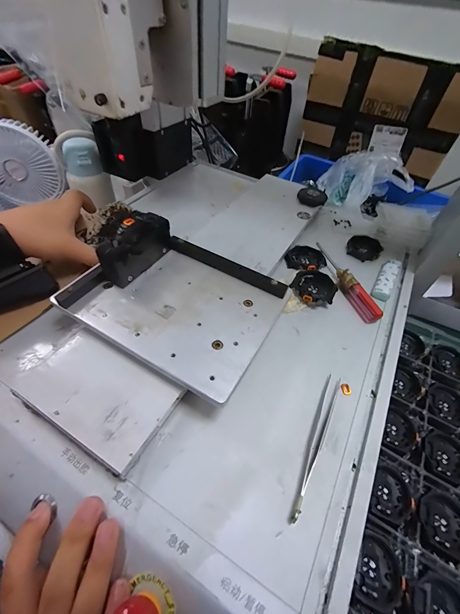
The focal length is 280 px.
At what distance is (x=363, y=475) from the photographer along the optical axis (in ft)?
0.749

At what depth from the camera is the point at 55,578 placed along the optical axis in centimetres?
17.6

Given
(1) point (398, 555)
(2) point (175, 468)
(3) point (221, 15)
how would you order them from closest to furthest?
1. (2) point (175, 468)
2. (1) point (398, 555)
3. (3) point (221, 15)

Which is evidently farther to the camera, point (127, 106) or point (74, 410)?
point (127, 106)

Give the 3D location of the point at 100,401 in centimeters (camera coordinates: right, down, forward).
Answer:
(-10.6, 7.7, 22.8)

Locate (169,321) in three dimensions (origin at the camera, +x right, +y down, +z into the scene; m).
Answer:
(-0.058, 0.014, 0.264)

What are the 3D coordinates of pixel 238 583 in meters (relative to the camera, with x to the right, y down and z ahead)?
(0.006, 0.181, 0.182)

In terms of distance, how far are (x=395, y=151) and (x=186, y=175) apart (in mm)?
523

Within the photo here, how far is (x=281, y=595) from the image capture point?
180 mm

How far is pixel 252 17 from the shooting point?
665 mm

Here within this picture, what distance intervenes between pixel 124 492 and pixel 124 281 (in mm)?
183

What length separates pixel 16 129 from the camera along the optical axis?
496 millimetres

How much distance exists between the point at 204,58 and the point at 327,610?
489mm

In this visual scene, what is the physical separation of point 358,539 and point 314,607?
51mm

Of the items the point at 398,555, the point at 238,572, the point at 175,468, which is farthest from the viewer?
the point at 398,555

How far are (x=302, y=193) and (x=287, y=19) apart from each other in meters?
0.542

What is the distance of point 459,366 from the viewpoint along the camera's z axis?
0.395m

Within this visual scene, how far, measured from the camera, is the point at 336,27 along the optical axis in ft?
2.211

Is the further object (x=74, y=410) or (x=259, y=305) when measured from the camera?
(x=259, y=305)

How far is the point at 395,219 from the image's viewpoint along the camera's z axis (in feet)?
1.360

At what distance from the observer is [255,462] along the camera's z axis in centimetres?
22.6

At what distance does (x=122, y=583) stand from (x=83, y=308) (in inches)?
8.22

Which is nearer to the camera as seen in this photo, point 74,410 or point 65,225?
point 74,410
